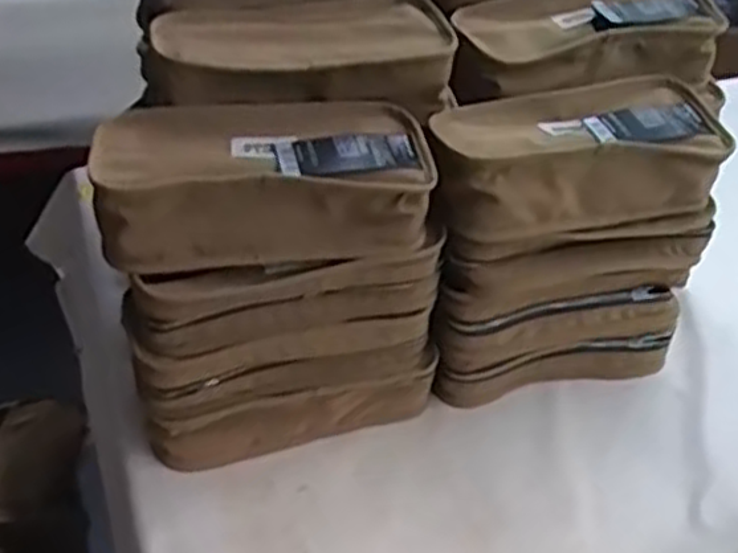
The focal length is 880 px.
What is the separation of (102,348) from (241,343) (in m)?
0.252

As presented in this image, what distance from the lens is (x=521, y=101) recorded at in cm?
58.2

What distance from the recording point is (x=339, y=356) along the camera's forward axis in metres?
0.563

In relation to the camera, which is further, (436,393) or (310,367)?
(436,393)

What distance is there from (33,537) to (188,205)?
0.544 meters

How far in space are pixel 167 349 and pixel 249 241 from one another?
0.080 m

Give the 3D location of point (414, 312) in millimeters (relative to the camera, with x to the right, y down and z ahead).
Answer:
(28, 23, 558)

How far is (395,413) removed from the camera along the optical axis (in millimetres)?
601

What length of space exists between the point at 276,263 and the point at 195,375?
0.284 ft

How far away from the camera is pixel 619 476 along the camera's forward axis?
0.563 m

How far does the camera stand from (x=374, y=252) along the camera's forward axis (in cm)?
51.9

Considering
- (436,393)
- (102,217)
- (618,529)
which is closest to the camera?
(102,217)

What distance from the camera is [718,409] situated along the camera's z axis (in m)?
0.609

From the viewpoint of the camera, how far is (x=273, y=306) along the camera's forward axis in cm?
52.5

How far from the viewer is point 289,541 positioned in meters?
0.527

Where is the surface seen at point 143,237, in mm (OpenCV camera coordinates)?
(-122, -21, 484)

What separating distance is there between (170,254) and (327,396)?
5.69 inches

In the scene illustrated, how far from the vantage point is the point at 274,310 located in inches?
20.74

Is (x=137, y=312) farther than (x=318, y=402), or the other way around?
(x=318, y=402)

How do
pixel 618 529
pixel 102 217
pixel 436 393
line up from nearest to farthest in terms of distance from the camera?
pixel 102 217
pixel 618 529
pixel 436 393

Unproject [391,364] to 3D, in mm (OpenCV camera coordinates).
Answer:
(15, 57, 577)

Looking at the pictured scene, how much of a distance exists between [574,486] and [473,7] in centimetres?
34.3
